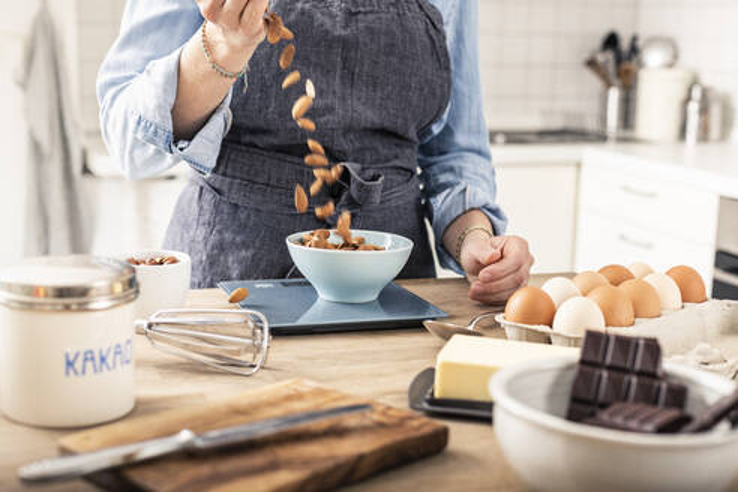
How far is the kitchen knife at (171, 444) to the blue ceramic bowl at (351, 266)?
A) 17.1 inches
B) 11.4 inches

A

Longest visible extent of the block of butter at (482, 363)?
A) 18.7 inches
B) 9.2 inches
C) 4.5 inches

C

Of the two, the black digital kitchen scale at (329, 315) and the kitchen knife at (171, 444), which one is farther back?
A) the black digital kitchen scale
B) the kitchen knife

A

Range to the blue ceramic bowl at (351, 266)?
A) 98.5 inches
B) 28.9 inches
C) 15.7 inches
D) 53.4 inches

D

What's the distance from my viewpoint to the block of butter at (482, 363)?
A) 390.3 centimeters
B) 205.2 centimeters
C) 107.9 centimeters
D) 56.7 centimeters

C

